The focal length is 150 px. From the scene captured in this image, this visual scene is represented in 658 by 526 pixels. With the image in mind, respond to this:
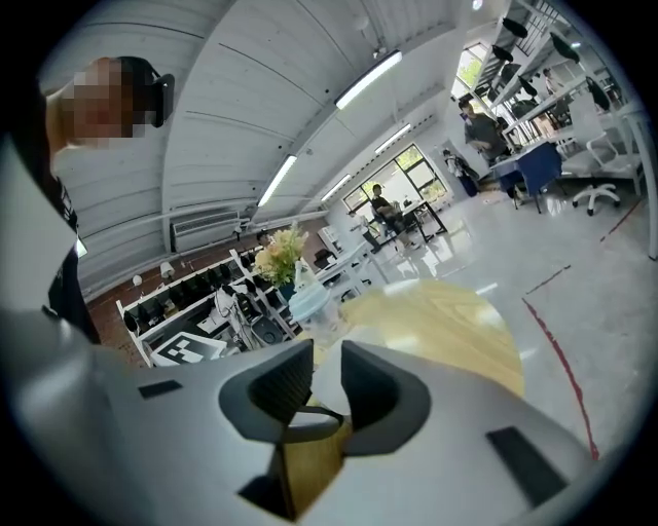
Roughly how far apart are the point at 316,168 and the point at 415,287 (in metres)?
4.05

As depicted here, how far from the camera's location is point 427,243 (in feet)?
9.23

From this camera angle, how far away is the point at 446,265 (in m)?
1.71

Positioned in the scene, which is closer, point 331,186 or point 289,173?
point 289,173

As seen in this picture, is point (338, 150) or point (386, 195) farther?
point (386, 195)

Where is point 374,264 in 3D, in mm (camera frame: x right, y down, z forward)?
(537, 9, 1889)

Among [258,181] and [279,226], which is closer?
[258,181]

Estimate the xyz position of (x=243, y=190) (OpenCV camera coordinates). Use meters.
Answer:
(-1.730, -1.432, 2.605)

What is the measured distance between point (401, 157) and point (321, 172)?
9.620 feet

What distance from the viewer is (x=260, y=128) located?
163.6cm

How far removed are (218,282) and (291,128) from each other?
107.58 inches

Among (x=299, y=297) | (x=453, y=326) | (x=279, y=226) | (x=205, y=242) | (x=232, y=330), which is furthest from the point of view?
(x=279, y=226)

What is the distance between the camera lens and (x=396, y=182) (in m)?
4.56

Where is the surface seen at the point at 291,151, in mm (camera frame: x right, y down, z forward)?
(-724, -2017, 2364)

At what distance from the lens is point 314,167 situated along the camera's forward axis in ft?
11.29

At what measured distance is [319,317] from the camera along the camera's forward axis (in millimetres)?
276

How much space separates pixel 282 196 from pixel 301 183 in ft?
2.07

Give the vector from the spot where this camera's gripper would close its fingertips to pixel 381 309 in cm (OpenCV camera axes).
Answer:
(13.5, 6.4, 26.8)

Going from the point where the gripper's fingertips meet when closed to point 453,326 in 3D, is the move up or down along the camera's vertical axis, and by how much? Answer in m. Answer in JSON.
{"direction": "down", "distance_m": 0.037}

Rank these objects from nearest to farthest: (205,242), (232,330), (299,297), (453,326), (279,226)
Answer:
(453,326)
(299,297)
(232,330)
(205,242)
(279,226)

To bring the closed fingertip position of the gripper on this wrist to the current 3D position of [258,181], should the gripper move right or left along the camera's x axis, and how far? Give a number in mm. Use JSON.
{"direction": "left", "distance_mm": 1443}

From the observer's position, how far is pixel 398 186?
4589mm

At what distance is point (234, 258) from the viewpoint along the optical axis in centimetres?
253.0

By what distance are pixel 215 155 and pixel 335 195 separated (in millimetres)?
4014

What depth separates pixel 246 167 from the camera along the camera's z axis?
216.6 centimetres

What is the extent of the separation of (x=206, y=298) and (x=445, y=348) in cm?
268.0

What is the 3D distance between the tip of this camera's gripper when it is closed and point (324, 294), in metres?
0.19
